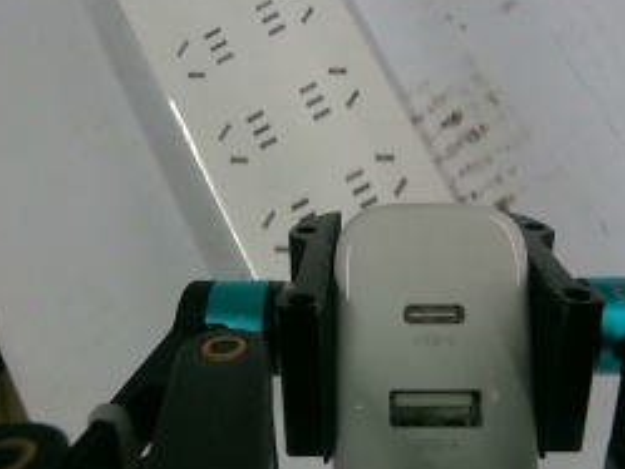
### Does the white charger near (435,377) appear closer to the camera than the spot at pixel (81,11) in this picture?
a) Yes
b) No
a

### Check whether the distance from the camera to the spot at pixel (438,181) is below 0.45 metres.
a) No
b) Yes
b

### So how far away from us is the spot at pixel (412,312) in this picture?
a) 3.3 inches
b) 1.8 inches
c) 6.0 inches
a

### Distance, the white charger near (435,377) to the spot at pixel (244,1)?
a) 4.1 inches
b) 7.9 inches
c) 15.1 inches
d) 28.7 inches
b

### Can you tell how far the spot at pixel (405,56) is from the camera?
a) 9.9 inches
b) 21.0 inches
a

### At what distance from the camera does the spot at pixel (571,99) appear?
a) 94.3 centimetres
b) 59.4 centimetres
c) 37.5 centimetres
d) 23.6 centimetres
d

